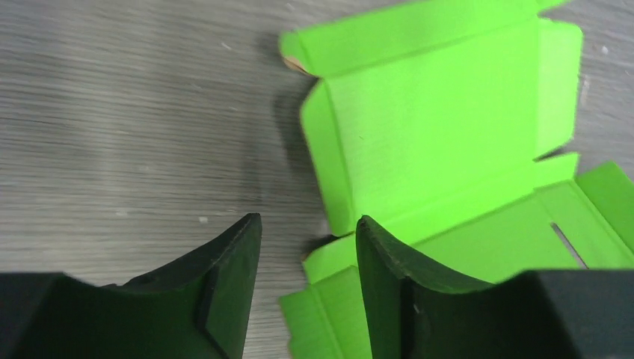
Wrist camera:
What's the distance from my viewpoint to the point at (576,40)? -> 17 cm
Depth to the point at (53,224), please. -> 14 cm
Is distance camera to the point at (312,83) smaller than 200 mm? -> yes
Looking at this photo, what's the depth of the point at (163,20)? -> 13 cm
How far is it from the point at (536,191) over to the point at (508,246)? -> 4 cm
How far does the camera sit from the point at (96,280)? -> 15 cm
